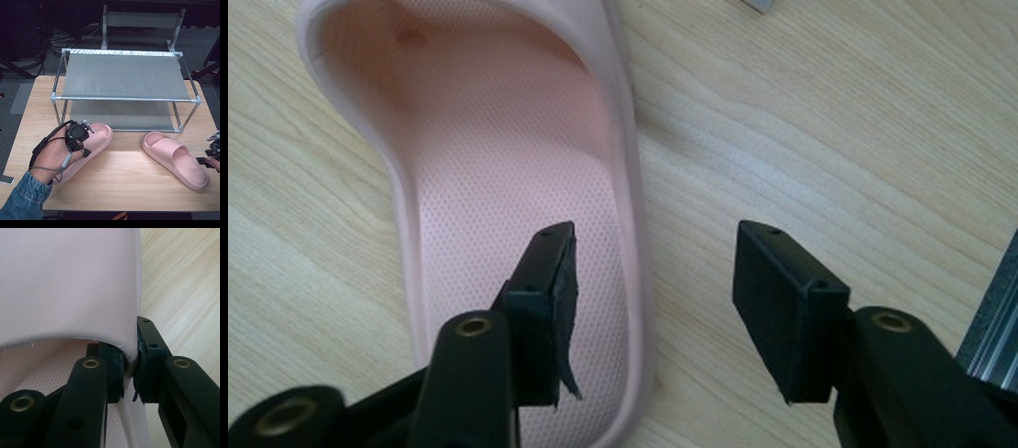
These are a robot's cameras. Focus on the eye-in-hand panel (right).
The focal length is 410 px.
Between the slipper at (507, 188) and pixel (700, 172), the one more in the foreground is the slipper at (507, 188).
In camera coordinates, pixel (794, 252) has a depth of 8.3 cm.
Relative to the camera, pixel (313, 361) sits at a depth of 16.0 cm.
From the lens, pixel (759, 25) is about 19.2 cm away.
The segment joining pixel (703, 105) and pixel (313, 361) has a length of 19.5 cm.
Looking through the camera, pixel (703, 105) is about 18.4 cm away.
